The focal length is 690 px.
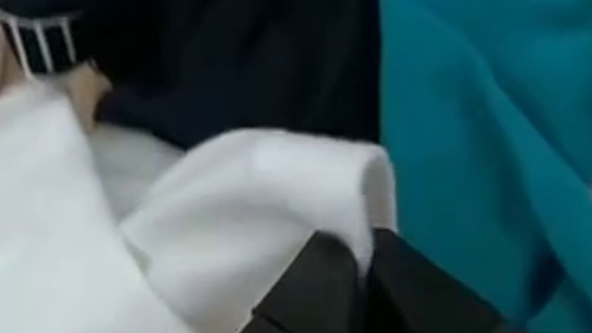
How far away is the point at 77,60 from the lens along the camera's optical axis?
24.8 centimetres

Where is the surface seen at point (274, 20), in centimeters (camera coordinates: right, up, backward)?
(-0.6, 4.4, -20.4)

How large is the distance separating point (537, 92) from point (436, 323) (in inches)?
4.76

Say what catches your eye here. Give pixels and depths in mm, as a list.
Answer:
- white garment (279, 198): 123 mm

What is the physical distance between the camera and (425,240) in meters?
0.175

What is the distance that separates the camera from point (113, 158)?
0.214 m

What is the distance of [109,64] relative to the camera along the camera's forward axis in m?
0.245

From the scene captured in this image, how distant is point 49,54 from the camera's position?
24.2cm

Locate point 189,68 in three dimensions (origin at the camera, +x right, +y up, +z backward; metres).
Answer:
(-0.032, 0.029, -0.206)

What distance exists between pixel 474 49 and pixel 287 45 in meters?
0.053

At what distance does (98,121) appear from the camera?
228mm

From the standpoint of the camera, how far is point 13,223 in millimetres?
205

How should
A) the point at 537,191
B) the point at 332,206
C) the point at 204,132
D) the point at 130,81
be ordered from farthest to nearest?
the point at 130,81 > the point at 204,132 > the point at 537,191 > the point at 332,206

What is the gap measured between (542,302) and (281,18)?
10.7 centimetres

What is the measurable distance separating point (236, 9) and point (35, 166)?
0.266 ft

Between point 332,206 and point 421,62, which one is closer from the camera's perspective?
point 332,206

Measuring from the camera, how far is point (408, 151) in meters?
0.181

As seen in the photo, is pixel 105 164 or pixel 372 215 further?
pixel 105 164
